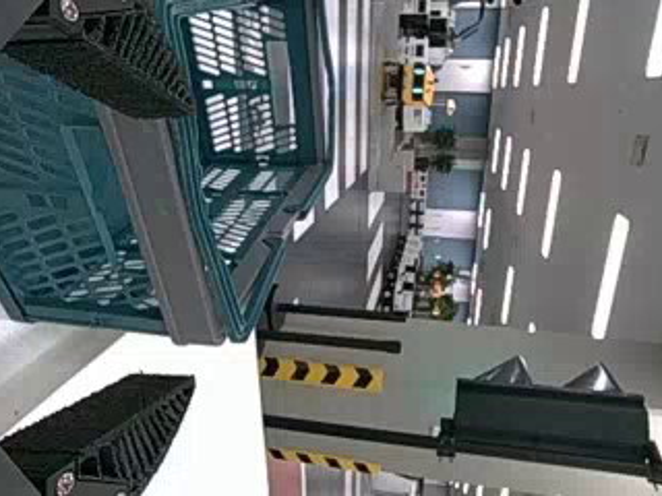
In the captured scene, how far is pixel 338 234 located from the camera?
4849 millimetres

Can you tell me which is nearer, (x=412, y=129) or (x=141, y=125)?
(x=141, y=125)

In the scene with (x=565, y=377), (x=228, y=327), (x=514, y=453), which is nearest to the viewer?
(x=228, y=327)

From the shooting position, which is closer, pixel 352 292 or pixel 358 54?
pixel 358 54

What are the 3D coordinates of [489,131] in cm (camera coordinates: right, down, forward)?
(438.5, -323.4, 1209.0)

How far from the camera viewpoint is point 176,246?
0.251 metres

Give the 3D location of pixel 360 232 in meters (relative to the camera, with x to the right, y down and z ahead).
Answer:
(0.437, -0.219, 6.350)

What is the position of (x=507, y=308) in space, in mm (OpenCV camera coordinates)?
(3382, 1169, 8342)

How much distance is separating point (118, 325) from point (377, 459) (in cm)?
274.6

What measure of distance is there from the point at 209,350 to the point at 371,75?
591.3 centimetres

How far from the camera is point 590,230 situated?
454.9 centimetres

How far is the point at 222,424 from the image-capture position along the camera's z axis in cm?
65.7

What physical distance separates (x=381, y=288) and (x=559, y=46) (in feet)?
17.822

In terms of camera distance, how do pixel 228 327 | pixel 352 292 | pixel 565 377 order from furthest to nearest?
1. pixel 352 292
2. pixel 565 377
3. pixel 228 327

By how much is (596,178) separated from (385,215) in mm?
5110

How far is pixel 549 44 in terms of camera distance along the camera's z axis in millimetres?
6903

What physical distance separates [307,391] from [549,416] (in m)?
1.455

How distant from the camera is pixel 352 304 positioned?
20.390 ft

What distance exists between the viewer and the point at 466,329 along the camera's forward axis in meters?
3.101

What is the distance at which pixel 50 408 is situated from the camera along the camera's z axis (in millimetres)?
318

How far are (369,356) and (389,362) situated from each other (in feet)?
0.447

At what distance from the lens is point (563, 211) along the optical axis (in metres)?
5.567

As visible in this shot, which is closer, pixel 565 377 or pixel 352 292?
pixel 565 377
